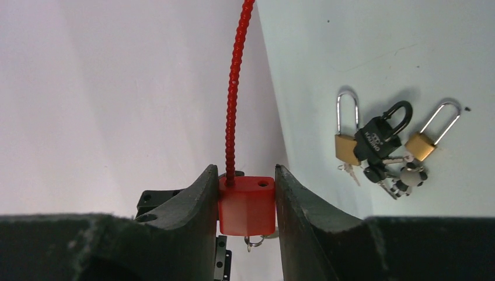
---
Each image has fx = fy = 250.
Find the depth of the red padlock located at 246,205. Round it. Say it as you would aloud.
fourteen centimetres
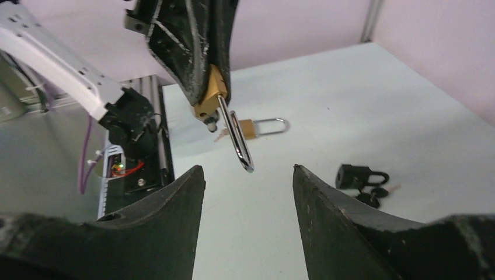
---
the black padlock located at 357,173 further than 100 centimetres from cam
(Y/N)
N
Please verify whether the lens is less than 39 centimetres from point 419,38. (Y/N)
N
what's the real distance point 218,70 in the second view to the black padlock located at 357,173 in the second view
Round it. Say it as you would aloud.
thirty-five centimetres
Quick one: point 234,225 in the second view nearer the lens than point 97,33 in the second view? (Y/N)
Y
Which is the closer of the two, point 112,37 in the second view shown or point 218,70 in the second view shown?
point 218,70 in the second view shown
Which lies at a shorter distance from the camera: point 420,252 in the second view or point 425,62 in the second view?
point 420,252 in the second view
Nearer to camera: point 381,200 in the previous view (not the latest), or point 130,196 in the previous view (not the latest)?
point 381,200 in the previous view (not the latest)
